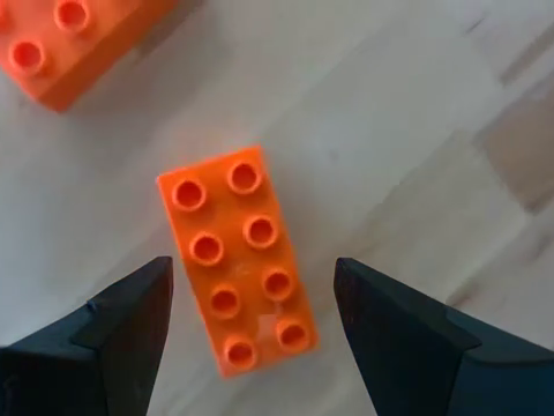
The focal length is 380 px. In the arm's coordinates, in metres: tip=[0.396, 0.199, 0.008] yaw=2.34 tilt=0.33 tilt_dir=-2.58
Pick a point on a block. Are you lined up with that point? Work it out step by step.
Block: at (222, 208)
Where the gripper would land: (260, 276)
Gap right in the picture: about -0.011 m
Gap up in the picture: about 0.020 m
Picture right, in the arm's axes = (cos(yaw), sin(yaw)) = (cos(2.34), sin(2.34)) = (-0.696, 0.718)
Picture up, in the arm's axes = (-sin(yaw), cos(yaw)) = (-0.718, -0.696)
Move = gap right * picture right + gap up * picture up = -0.011 * (-0.696, 0.718) + 0.020 * (-0.718, -0.696) = (-0.007, -0.022) m
Target = tip + move = (0.396, 0.199) + (-0.007, -0.022) = (0.389, 0.177) m
Length of the move = sqrt((-0.007)^2 + (-0.022)^2) = 0.023 m
Lined up (within 0.02 m)? 0.023 >= 0.02, so no
